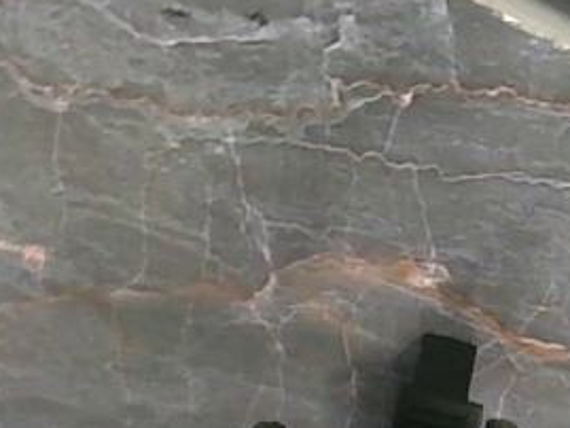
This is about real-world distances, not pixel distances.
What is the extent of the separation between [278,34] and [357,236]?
34 millimetres

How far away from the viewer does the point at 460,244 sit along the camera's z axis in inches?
5.35

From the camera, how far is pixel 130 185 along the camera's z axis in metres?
0.14

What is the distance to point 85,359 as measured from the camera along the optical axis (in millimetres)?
164

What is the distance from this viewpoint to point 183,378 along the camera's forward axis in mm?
164

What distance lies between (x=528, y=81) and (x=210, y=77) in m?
0.04

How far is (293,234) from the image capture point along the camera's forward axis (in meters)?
0.14

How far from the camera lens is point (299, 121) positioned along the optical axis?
126 millimetres

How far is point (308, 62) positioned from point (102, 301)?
0.06 metres

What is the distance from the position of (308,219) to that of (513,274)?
0.107 feet

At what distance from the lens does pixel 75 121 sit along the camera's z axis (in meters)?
0.13

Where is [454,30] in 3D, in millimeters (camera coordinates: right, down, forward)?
(21, -22, 115)

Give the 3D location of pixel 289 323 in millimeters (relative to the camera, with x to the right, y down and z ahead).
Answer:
(1, 18, 152)

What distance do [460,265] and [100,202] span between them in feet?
0.18

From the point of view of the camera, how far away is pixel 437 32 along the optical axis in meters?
0.12

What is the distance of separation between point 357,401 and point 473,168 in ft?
0.18

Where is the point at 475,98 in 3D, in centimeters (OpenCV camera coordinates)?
(2.5, -1.5, 12.0)

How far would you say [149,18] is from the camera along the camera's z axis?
0.394ft
